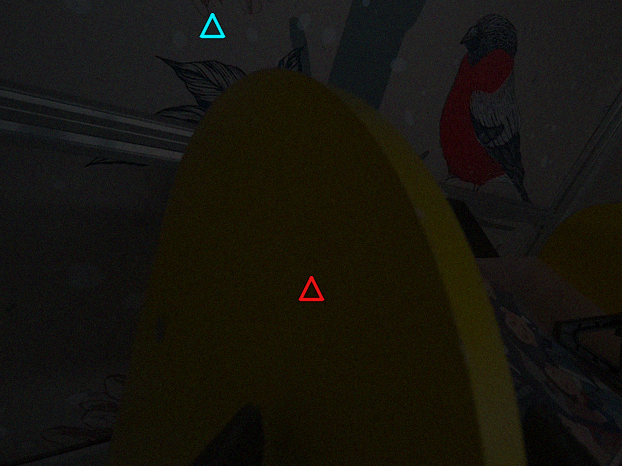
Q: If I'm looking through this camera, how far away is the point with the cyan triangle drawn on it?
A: 34.9 cm.
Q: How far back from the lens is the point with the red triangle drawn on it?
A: About 10.1 cm.
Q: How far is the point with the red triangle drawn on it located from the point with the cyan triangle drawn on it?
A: It's about 32.4 cm.
